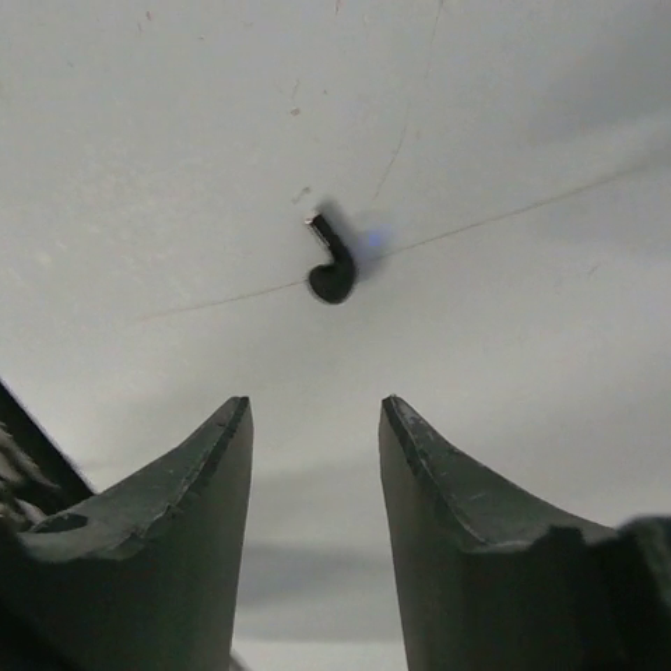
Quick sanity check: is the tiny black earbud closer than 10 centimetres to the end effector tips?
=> Yes.
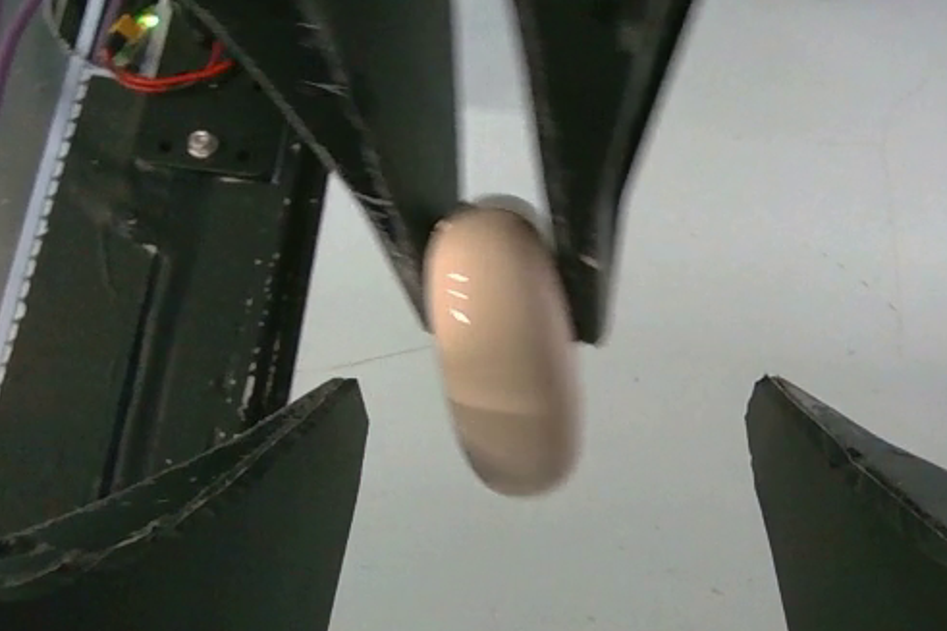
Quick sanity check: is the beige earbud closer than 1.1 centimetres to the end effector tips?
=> No.
